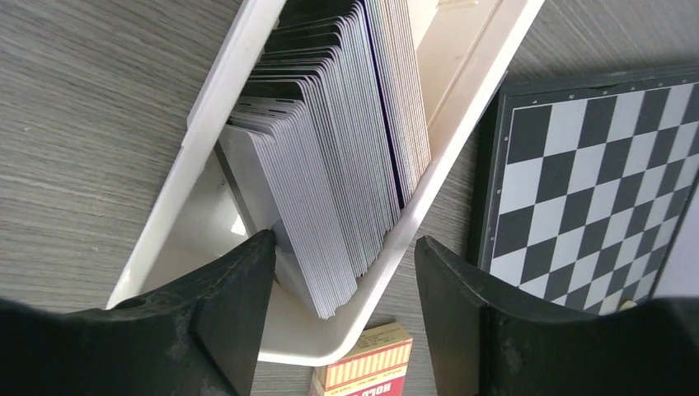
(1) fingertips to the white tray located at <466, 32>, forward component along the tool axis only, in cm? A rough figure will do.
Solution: 8 cm from the fingertips.
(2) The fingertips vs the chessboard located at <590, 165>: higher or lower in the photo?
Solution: The fingertips are lower in the photo.
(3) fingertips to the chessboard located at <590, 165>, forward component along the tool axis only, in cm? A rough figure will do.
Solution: 11 cm from the fingertips.
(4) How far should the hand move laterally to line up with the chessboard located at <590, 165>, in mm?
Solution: 187 mm to the right, approximately.
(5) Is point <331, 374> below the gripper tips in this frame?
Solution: Yes.
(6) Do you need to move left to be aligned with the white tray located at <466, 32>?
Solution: No.
